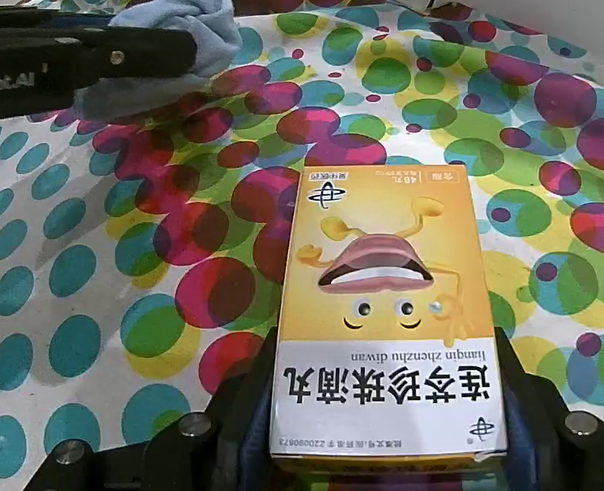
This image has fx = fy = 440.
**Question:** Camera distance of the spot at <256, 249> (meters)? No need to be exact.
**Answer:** about 0.16 meters

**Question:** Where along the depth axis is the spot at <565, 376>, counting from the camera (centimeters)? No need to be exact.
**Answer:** about 11 centimeters

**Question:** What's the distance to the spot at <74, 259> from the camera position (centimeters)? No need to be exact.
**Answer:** about 17 centimeters

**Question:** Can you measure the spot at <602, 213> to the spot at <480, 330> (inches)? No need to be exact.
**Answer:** about 4 inches

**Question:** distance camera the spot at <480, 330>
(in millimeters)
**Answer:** about 93 millimeters

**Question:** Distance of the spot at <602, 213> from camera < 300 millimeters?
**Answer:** yes

